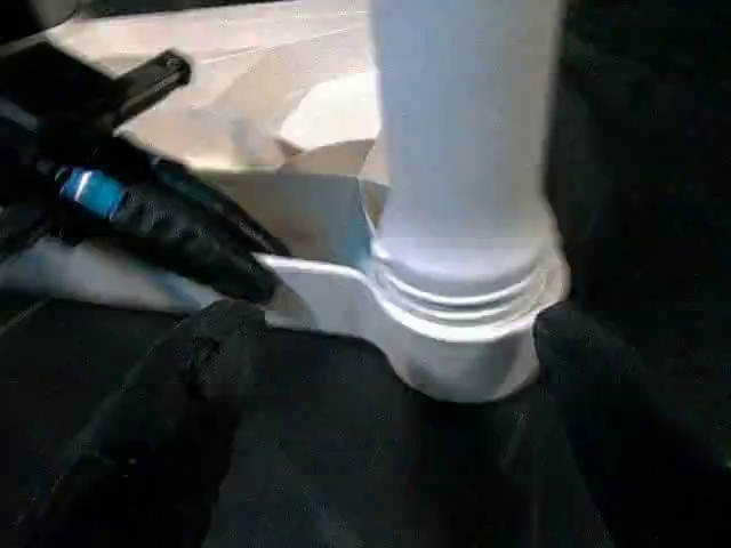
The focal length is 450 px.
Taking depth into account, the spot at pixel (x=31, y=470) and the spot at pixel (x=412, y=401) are 161 mm apart.
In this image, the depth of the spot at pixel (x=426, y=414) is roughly 181 mm.
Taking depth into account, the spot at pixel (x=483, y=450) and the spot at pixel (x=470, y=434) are 8 mm apart.
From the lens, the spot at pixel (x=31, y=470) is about 186 mm away.
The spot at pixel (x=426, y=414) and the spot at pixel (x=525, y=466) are 41 mm apart.
